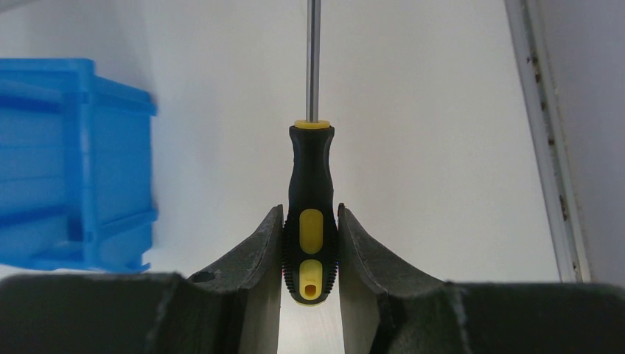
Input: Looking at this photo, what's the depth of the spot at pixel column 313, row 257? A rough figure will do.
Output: 5 inches.
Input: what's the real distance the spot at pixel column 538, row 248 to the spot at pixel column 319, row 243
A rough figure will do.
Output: 14 inches.
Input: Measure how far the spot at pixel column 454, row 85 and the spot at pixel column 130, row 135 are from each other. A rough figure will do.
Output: 15 inches.
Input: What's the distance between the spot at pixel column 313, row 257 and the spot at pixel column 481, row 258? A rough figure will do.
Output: 13 inches.
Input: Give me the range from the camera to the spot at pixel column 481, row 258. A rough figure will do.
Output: 15 inches.
